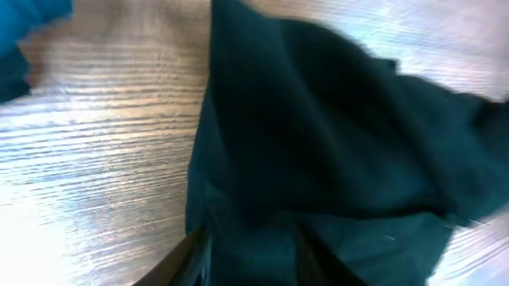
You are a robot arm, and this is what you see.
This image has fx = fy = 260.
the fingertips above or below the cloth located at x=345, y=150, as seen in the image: Below.
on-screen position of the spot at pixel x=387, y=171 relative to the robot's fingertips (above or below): Above.
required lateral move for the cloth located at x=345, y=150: Right.
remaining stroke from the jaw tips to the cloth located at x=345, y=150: 3 inches.
